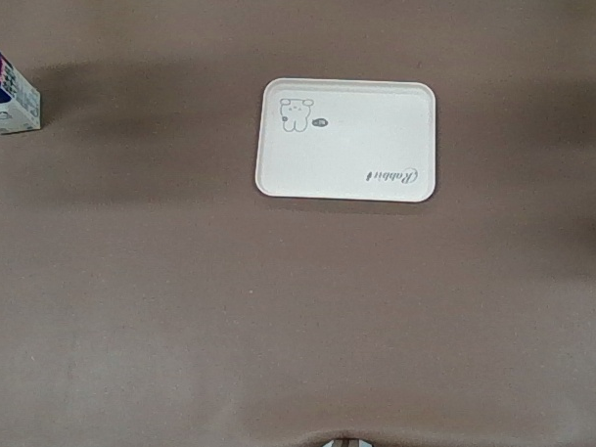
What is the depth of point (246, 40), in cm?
120.7
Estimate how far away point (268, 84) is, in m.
1.167
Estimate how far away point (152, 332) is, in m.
1.025
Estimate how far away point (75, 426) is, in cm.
97.8
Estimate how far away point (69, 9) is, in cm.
123.6
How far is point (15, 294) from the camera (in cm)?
105.0
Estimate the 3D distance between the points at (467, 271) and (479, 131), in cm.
24.6
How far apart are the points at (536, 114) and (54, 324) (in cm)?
88.2
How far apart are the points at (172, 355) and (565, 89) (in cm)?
80.7
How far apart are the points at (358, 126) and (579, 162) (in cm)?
38.5
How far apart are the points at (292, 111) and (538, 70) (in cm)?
45.4
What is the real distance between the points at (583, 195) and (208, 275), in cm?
64.0
